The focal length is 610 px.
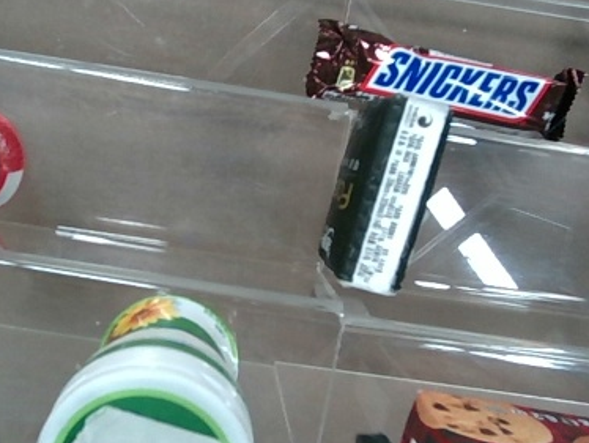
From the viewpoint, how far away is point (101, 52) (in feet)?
1.148

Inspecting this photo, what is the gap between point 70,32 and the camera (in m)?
0.346

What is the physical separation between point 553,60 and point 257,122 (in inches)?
7.14

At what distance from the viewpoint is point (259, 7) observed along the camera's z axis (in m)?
0.359

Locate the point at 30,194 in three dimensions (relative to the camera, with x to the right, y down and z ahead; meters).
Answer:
(-0.160, -0.016, 0.352)

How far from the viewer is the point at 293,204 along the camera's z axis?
373 millimetres

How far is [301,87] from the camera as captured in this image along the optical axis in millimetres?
367

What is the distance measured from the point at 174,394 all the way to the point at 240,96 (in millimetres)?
248

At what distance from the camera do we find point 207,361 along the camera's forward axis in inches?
6.39

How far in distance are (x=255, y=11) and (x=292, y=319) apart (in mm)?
204

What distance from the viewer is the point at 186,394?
145 millimetres

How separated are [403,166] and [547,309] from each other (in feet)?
0.644

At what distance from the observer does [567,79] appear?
340mm

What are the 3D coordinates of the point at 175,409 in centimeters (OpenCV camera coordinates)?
(-2.9, 4.6, 14.4)

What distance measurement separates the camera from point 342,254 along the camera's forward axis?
24.4 centimetres

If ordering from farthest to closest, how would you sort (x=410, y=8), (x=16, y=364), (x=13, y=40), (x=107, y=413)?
(x=410, y=8), (x=13, y=40), (x=16, y=364), (x=107, y=413)

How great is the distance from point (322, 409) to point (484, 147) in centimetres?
20.7

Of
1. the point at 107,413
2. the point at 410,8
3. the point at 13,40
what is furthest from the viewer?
the point at 410,8

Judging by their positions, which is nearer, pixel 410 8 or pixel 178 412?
pixel 178 412

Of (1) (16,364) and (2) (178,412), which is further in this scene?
(1) (16,364)

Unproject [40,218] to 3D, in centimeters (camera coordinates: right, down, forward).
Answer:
(-15.5, -0.2, 35.5)

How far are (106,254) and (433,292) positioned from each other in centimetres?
20.0

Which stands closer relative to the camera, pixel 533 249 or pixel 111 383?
pixel 111 383
